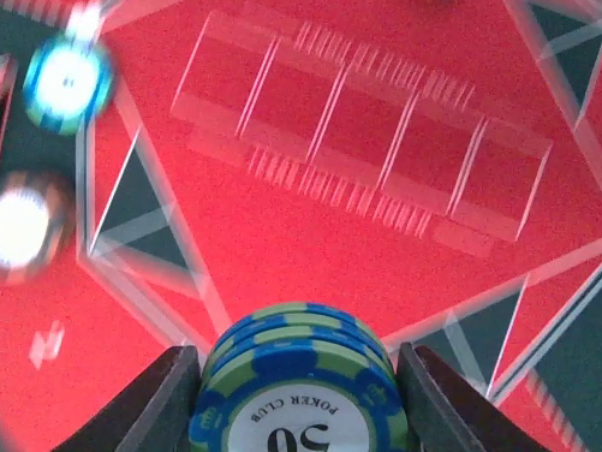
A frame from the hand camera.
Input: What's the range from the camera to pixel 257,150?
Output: about 9.0 inches
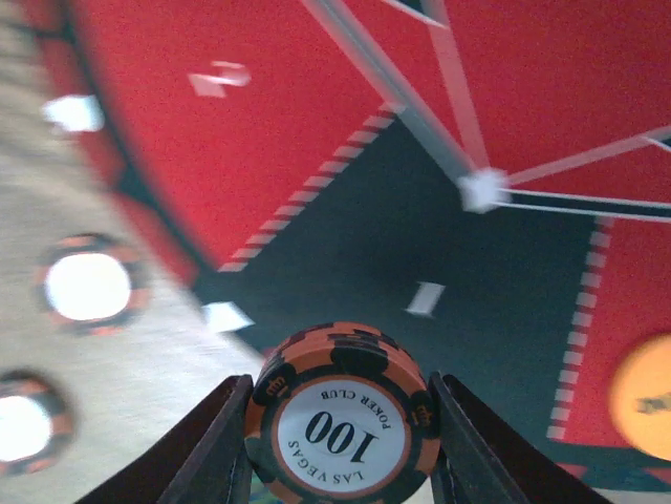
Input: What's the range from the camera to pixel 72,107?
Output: about 6.0 inches
